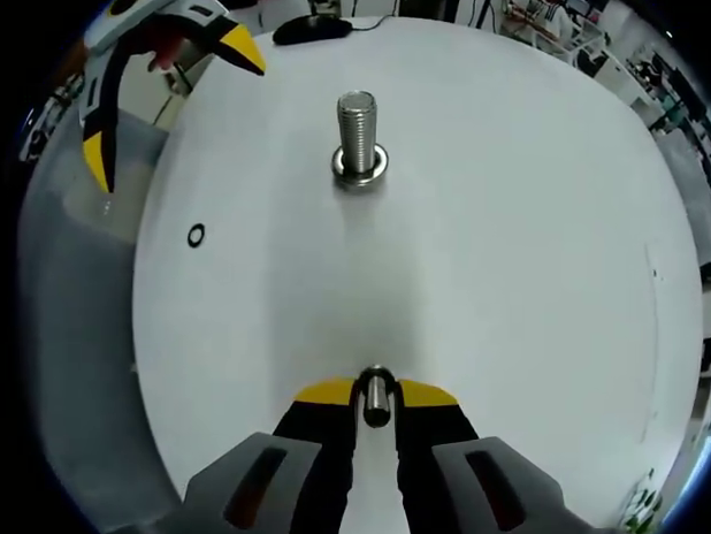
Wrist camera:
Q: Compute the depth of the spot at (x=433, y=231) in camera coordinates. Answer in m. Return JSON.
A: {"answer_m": 0.149}
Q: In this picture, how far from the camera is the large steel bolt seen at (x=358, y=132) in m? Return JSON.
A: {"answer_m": 0.110}
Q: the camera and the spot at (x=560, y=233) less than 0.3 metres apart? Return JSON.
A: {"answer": true}
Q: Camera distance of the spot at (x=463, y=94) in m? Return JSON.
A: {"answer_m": 0.184}
